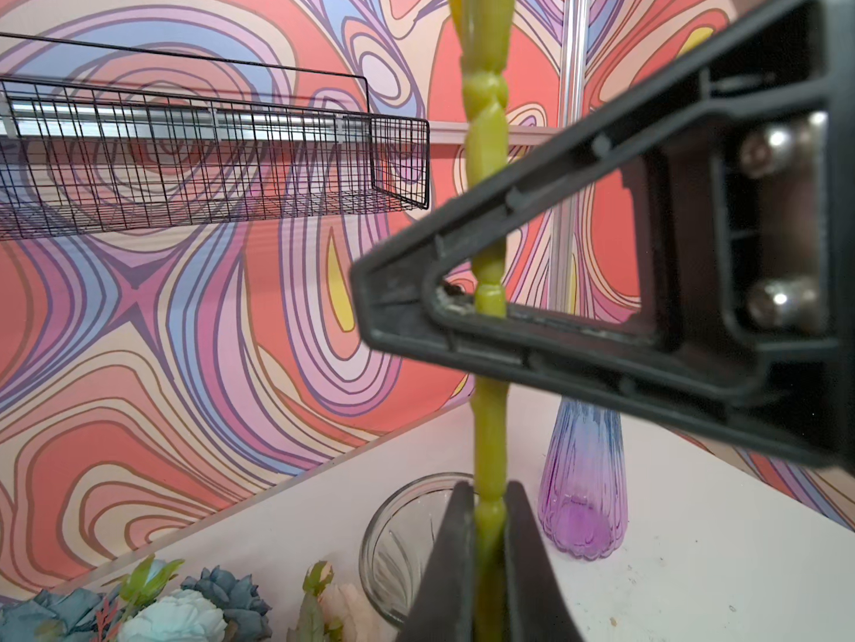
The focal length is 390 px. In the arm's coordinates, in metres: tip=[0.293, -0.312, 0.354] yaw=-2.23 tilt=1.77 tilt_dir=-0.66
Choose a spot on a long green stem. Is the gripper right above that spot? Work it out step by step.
Long green stem: pixel (488, 426)
Going straight down, the gripper lands at: (482, 512)
Gap right in the image ≈ 0.001 m
Gap up in the image ≈ -0.007 m (measured in the arm's xy plane; from this camera angle, the point appears above the landing spot)
Image right, in the arm's axes = (cos(yaw), sin(yaw)) = (cos(-2.23), sin(-2.23)) = (-0.612, -0.790)
Image up, in the arm's axes = (-sin(yaw), cos(yaw)) = (0.790, -0.612)
Move = gap right · image right + gap up · image up = 0.001 · (-0.612, -0.790) + (-0.007) · (0.790, -0.612) = (-0.006, 0.003) m
Target = tip + move = (0.293, -0.312) + (-0.006, 0.003) = (0.287, -0.309) m
Length of the move = √((-0.006)² + 0.003²) = 0.007 m
Lined up (within 0.02 m)? 0.007 < 0.02, so yes
